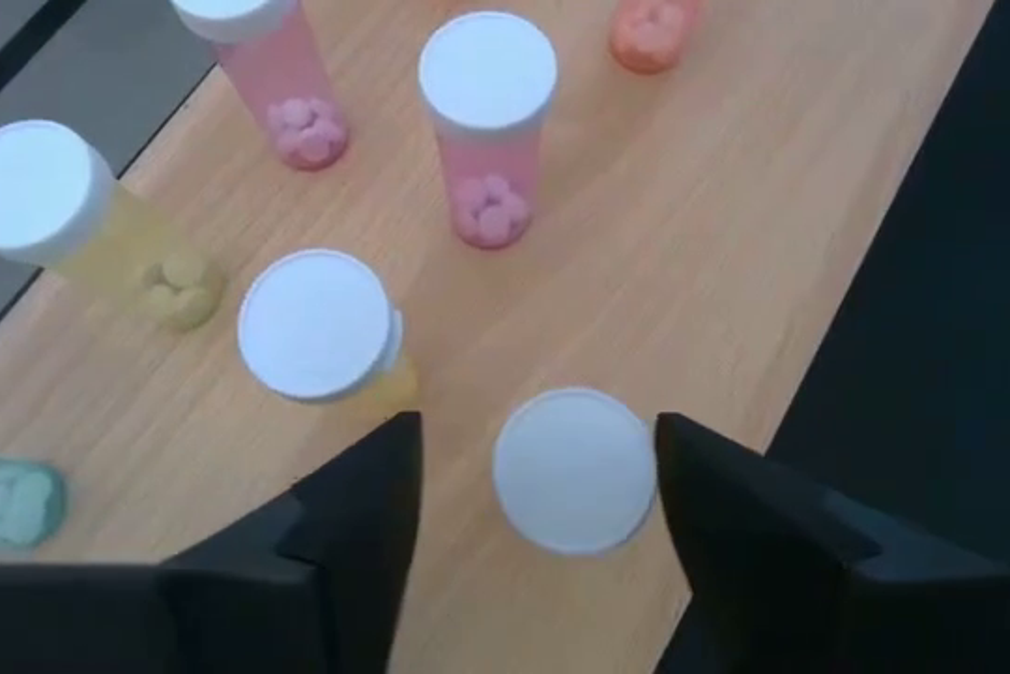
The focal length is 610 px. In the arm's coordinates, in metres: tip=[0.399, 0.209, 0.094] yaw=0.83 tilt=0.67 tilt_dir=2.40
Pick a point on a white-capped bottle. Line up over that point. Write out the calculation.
White-capped bottle: pixel (575, 470)
Where the gripper would land: (537, 449)
Gap right in the picture ≈ 0.005 m
Gap up in the picture ≈ -0.005 m
Picture right, in the arm's axes = (cos(yaw), sin(yaw)) = (cos(0.83), sin(0.83)) = (0.675, 0.738)
Picture up, in the arm's axes = (-sin(yaw), cos(yaw)) = (-0.738, 0.675)
Move = gap right × picture right + gap up × picture up = 0.005 × (0.675, 0.738) + (-0.005) × (-0.738, 0.675) = (0.007, 0.000) m
Target = tip + move = (0.399, 0.209) + (0.007, 0.000) = (0.406, 0.209) m
Distance to move = √(0.007² + 0.000²) = 0.007 m
Already lined up (within 0.02 m)? 0.007 < 0.02, so yes
